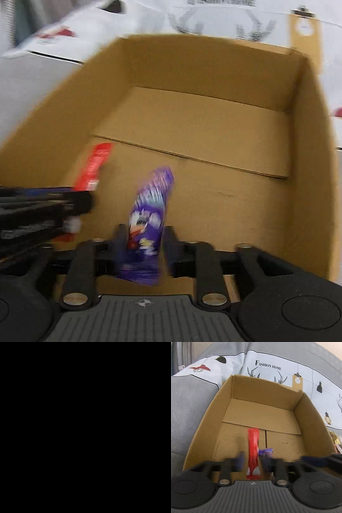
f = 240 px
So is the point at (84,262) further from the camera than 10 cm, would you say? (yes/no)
no

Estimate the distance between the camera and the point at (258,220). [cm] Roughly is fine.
From where the picture was taken, the point at (258,220) is about 23 cm away.

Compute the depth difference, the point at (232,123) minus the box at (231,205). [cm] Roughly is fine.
From the viewpoint, the point at (232,123) is farther than the box at (231,205) by approximately 8 cm.

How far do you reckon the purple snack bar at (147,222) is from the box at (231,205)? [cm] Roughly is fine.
The actual distance between the purple snack bar at (147,222) and the box at (231,205) is close to 14 cm.

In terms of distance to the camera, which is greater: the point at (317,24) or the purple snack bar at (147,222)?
Between the point at (317,24) and the purple snack bar at (147,222), the object deeper in the scene is the point at (317,24).

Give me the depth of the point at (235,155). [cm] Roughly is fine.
Seen from the camera, the point at (235,155) lies at a depth of 29 cm.

